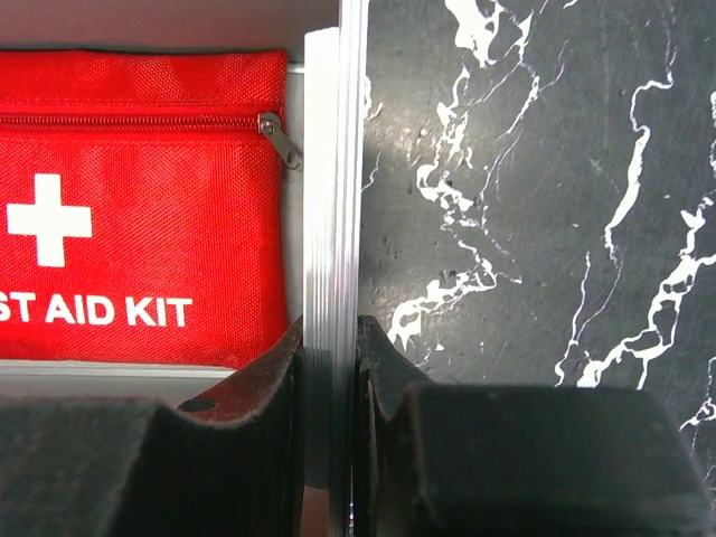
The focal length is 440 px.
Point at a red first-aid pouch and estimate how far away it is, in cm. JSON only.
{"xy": [140, 170], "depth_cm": 17.9}
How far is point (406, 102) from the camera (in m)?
0.201
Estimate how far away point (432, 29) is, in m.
0.194
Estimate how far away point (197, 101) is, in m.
0.175
